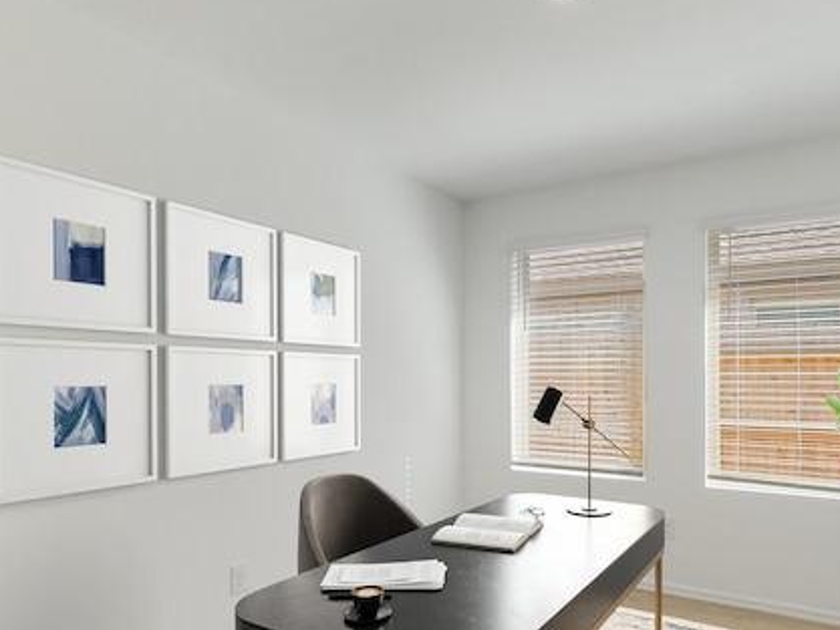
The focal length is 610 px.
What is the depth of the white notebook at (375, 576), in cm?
159.5
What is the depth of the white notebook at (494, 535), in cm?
201.6
